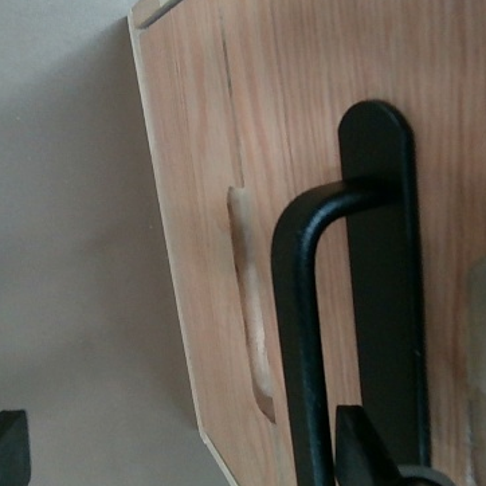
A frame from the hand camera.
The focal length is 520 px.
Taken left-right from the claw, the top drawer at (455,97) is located 6.7 cm to the right.
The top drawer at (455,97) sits 11.9 cm from the camera.
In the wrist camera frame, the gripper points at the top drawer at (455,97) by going up.
